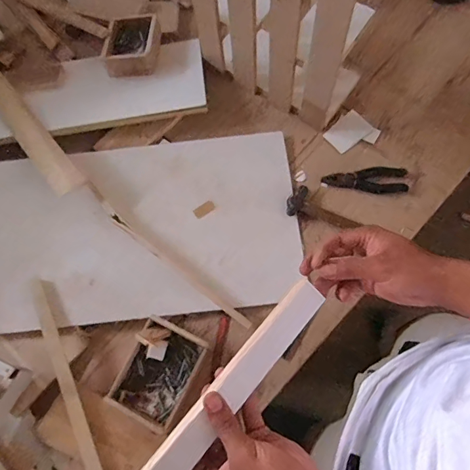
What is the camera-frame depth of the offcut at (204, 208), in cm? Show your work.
Opposite edges: (194, 215), (214, 203)
Physical size across the view: about 4.1 cm
Size in the image = sqrt((214 - 194)^2 + (215 - 203)^2) = 23 px
Focal length: about 410 px
Depth = focal length * physical size / size in the image = 410 * 4.1 / 23 = 73.1 cm
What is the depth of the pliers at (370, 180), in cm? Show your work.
Opposite edges: (321, 177), (406, 177)
Physical size across the view: about 15.2 cm
Size in the image = 406 - 321 = 85 px
Depth = focal length * physical size / size in the image = 410 * 15.2 / 85 = 73.3 cm
